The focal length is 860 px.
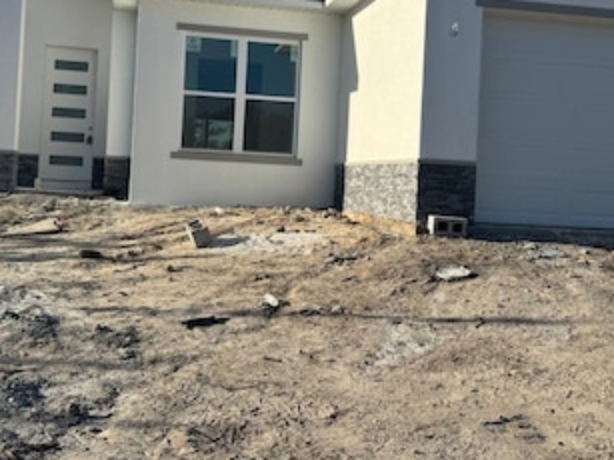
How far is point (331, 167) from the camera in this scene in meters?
14.1

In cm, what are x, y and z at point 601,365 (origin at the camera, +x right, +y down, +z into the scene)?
(198, 90, 582)

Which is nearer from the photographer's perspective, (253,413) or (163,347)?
(253,413)

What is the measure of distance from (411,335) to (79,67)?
39.8 ft

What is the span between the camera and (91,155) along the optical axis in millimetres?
16811

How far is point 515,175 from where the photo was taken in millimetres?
10491

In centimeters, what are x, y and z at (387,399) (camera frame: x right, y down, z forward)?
(49, 102, 531)

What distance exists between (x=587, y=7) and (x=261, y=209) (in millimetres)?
5596

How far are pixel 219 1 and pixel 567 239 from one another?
6.63 meters

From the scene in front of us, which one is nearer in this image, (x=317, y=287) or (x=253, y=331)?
(x=253, y=331)

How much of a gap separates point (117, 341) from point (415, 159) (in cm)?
486

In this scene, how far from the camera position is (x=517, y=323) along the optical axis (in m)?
6.71

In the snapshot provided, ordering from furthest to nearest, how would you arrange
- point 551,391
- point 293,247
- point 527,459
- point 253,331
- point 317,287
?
1. point 293,247
2. point 317,287
3. point 253,331
4. point 551,391
5. point 527,459

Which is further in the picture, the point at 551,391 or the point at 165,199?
the point at 165,199

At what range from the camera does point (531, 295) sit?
7395mm

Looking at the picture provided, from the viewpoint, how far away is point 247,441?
464 centimetres

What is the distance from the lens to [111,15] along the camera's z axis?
660 inches

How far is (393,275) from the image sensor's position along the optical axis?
26.6 feet

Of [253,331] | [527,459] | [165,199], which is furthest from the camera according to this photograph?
[165,199]

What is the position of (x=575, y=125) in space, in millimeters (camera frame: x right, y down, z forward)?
(3347, -1311, 10527)

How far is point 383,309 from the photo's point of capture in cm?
719

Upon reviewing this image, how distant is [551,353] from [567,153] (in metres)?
5.07

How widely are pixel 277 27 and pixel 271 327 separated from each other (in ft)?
26.2
